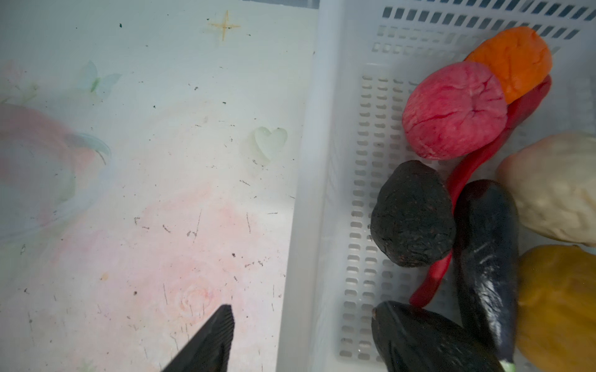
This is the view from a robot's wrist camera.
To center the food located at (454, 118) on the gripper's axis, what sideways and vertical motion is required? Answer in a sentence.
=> Depth aside, aligning with the food located at (454, 118) needs a move of 10.7 cm right and 6.7 cm up.
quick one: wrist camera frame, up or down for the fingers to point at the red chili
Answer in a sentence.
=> In the wrist camera frame, the gripper points at the red chili by going up.
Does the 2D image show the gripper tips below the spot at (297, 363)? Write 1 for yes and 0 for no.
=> 0.
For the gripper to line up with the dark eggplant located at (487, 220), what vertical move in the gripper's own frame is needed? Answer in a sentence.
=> In the wrist view, the vertical jog that puts the tool tip in line with the dark eggplant located at (487, 220) is 0.9 cm up.
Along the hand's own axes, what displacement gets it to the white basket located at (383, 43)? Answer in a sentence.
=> I can touch the white basket with my fingertips by moving 7.4 cm right, 11.6 cm up and 16.0 cm forward.
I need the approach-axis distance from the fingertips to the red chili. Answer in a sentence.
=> The forward offset of the red chili from the gripper's fingertips along the approach axis is 11.4 cm.
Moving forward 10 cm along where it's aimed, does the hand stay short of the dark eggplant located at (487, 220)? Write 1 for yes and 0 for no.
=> 0
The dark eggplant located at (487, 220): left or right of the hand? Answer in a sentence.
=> The dark eggplant located at (487, 220) is positioned to the gripper's right.
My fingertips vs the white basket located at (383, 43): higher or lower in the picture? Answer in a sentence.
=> In the picture, the fingertips appear lower than the white basket located at (383, 43).
